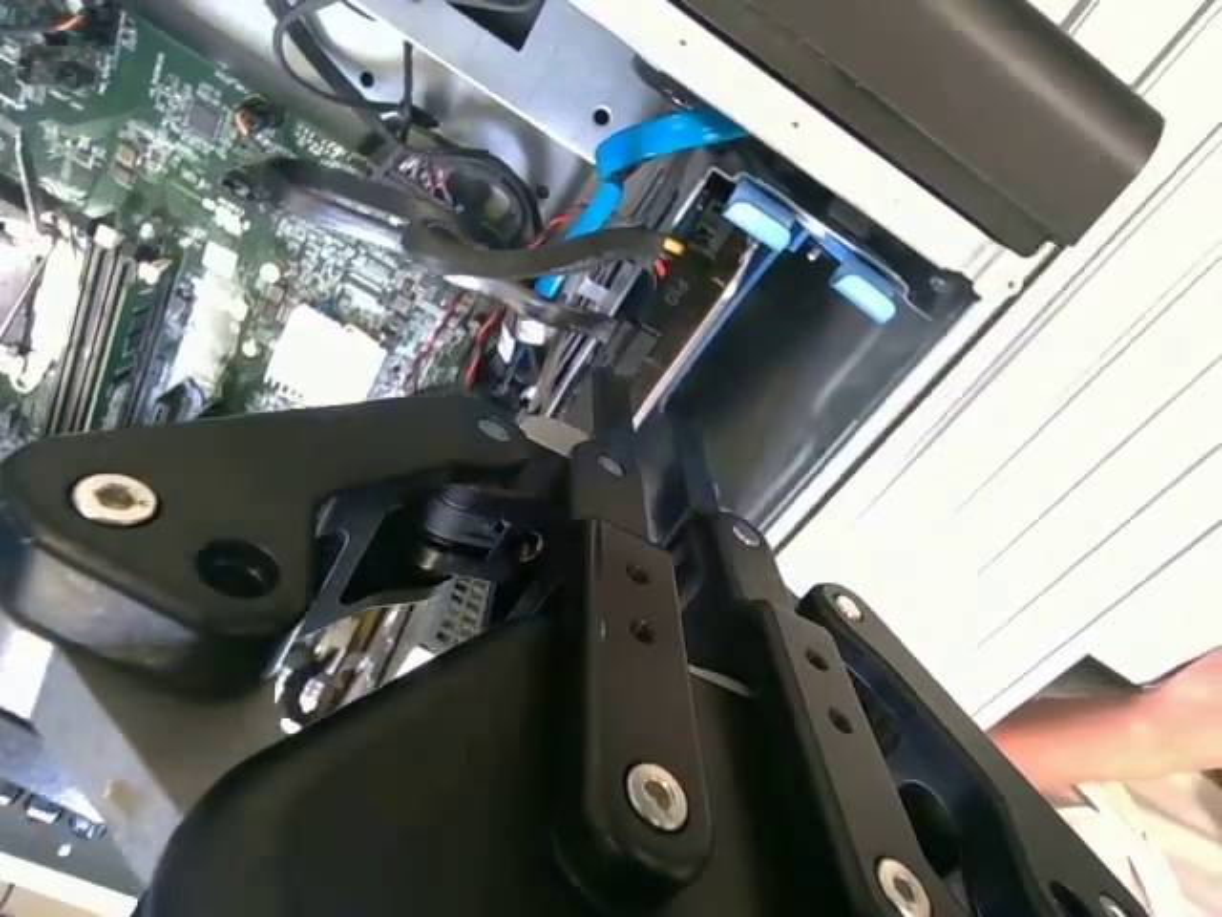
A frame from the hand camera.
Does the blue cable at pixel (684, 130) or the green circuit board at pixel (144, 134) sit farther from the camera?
The green circuit board
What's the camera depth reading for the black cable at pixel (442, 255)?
156 millimeters
